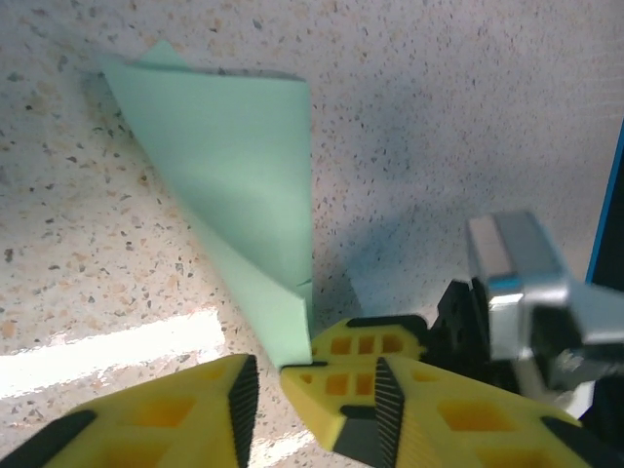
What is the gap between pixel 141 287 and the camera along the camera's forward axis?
0.147m

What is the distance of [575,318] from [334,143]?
0.421 feet

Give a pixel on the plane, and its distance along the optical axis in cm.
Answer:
(234,166), 16.0 cm

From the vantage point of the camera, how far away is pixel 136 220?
0.141m

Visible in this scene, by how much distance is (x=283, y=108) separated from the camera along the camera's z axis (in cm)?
17.1

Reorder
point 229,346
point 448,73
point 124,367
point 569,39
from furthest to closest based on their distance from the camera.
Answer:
point 569,39 → point 448,73 → point 229,346 → point 124,367

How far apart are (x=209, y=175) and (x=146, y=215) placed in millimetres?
29

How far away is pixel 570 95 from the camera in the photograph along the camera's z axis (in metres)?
0.376

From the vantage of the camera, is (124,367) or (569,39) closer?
(124,367)

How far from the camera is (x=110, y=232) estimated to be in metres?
0.136

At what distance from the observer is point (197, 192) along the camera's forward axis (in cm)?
15.3

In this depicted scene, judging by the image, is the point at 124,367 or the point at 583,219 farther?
the point at 583,219

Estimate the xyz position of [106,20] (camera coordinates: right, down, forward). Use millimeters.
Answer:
(-67, -69, 122)

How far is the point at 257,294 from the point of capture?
0.569ft

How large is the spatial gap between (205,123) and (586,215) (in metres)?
0.526

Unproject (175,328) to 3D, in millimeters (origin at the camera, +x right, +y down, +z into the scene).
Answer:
(-58, 40, 159)

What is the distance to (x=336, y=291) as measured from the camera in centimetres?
21.8

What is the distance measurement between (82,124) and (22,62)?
22mm
